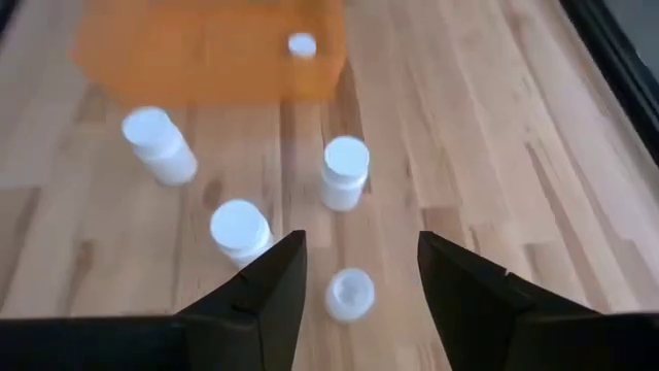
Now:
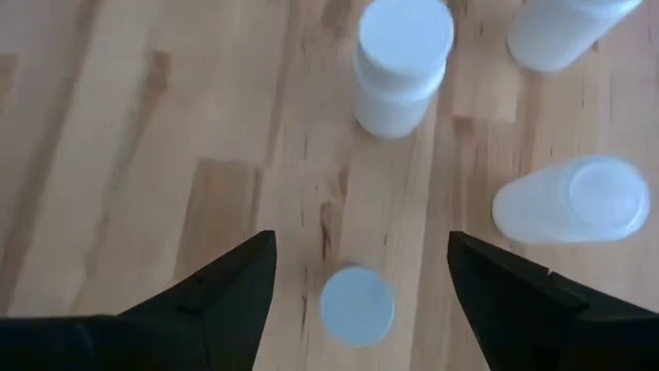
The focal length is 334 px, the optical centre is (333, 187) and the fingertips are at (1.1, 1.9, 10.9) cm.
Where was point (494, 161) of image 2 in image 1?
[321, 272]
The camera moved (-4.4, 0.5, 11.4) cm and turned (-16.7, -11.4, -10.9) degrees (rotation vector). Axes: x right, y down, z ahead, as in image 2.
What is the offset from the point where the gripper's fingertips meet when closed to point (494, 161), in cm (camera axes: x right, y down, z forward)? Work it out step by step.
Same point in image 1: (321, 272)
Lens distortion: small
With the camera's turn undone = (321, 272) rotated by (16.7, 11.4, 10.9) degrees = (381, 176)
Parallax in x = 381 - 494 = -113 px
Pixels from centre = 381 - 333 = 48 px
Depth = (focal length * move right - pixels from centre * move ahead) / parallax = (334 * (-4.4) - 48 * 11.4) / (-113) = (-1469.6 - 547.2) / (-113) = -2016.8 / (-113) = 17.8 cm
Right of the camera = (x - centre x) * depth / focal length = (494 - 333) * 17.8 / 334 = 8.6 cm
Down from the camera = (y - centre y) * depth / focal length = (161 - 187) * 17.8 / 334 = -1.4 cm
Offset = (right, down, depth) - fingertips = (8.6, -1.4, 17.8) - (1.1, 1.9, 10.9) = (7.5, -3.3, 6.9) cm
Is that point where the fingertips would close? no
